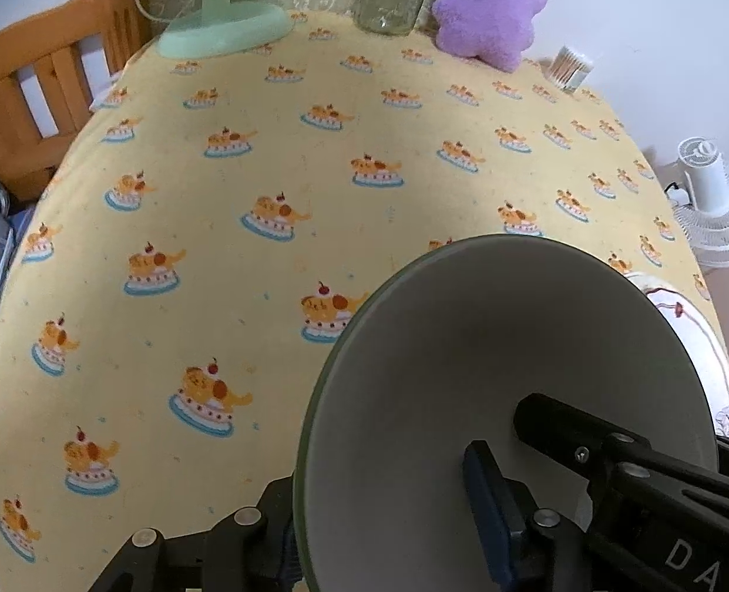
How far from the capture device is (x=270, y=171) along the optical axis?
238 mm

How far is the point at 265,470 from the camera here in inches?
6.08

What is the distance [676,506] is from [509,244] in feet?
0.248

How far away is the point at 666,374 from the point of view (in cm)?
8.6

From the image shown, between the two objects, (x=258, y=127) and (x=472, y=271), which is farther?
(x=258, y=127)

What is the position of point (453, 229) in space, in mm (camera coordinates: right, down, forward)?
(60, -47, 241)

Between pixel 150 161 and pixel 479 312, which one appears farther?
pixel 150 161

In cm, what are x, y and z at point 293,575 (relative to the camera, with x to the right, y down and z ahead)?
(-1.7, 5.9, 6.0)

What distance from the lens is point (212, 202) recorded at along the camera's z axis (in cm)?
21.8

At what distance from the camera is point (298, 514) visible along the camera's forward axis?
0.056m

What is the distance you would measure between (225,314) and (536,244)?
0.157 meters

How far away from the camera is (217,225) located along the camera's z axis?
211 mm

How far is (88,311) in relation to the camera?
6.74 inches

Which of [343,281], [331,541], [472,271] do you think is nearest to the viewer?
[331,541]

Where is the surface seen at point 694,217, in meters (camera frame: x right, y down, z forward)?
(0.673, -0.204, 0.506)

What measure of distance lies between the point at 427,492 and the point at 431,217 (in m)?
0.187

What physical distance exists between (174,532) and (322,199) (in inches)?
8.41

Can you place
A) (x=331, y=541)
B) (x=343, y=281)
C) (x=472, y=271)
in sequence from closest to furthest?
(x=331, y=541) → (x=472, y=271) → (x=343, y=281)

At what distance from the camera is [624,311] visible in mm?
94

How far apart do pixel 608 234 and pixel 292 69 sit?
1.131 ft

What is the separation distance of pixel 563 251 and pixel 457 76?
0.368 meters

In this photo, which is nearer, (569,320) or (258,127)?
(569,320)

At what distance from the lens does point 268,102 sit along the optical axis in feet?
0.905
